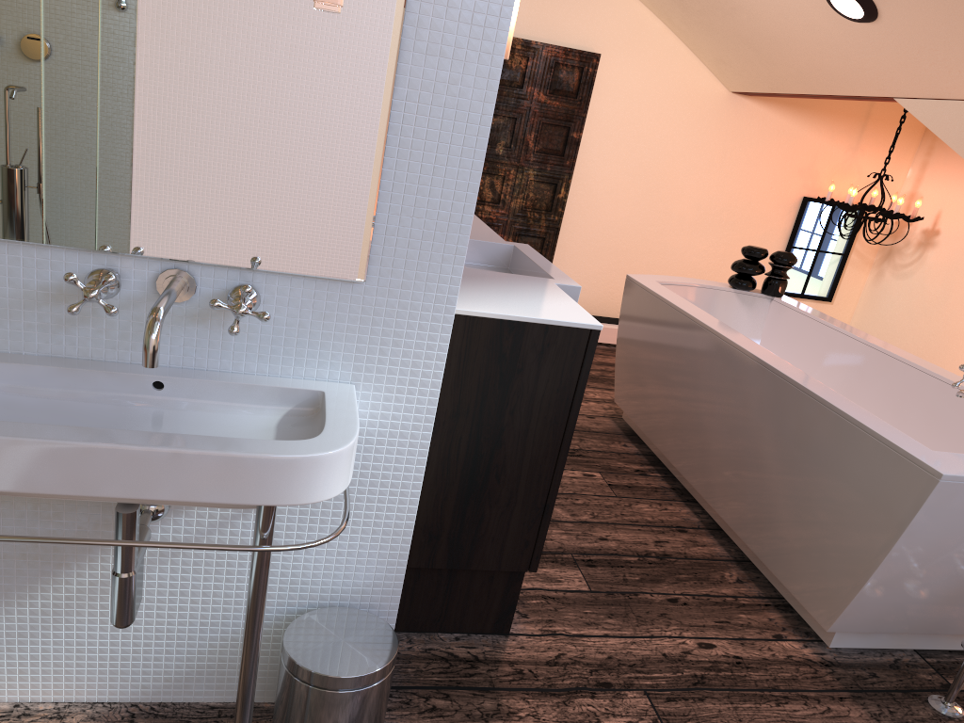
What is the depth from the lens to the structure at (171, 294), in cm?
127.1
